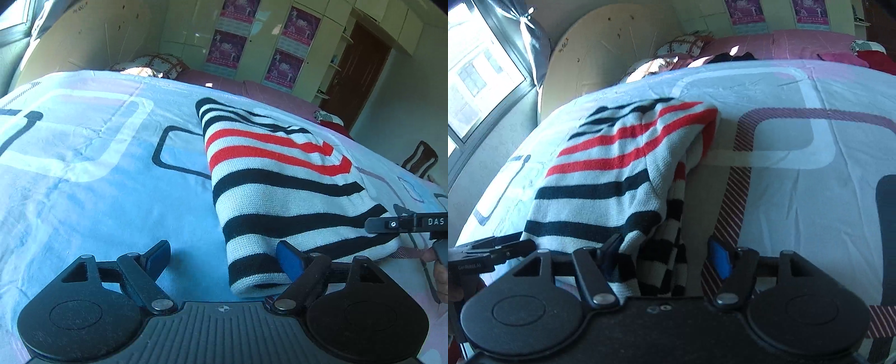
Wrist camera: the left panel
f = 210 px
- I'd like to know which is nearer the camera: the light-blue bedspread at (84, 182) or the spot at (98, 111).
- the light-blue bedspread at (84, 182)
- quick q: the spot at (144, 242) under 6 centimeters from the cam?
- nope
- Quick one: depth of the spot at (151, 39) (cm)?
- approximately 156.6 centimeters
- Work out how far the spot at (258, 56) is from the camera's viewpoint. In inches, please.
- approximately 82.5 inches
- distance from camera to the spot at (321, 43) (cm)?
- approximately 189.2 centimeters
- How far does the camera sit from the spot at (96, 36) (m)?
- approximately 0.770 meters
